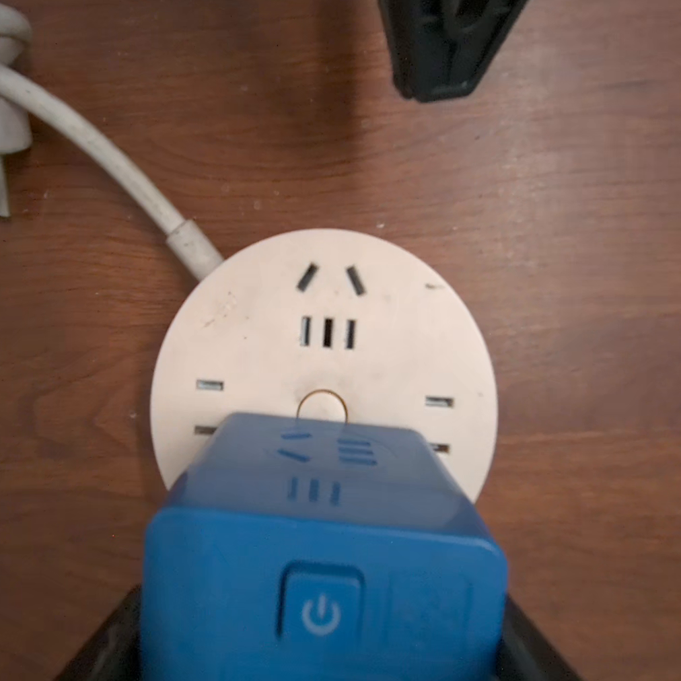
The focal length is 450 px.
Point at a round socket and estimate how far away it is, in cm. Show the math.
Position in the image: (259, 341)
Edges: (158, 355), (493, 367)
Size in pixels = √((493 − 158)² + (367 − 355)²) = 335 px
Physical size ≈ 10.5 cm
Distance = focal length × physical size ÷ size in pixels = 450 × 10.5 ÷ 335 = 14.1 cm
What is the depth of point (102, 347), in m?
0.16
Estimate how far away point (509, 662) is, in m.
0.07
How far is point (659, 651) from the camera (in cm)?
16.6
